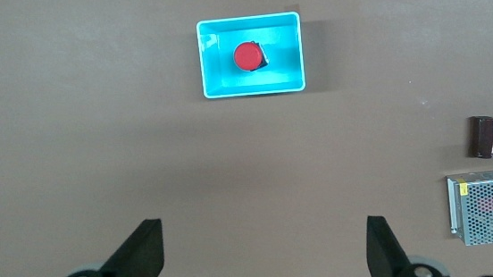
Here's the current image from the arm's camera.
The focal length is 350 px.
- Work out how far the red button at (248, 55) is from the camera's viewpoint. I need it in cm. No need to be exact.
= 48
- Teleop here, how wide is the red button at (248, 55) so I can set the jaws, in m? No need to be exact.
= 0.04
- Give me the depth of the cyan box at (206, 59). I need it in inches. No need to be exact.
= 20
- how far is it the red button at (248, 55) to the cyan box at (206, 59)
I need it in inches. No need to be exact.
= 3
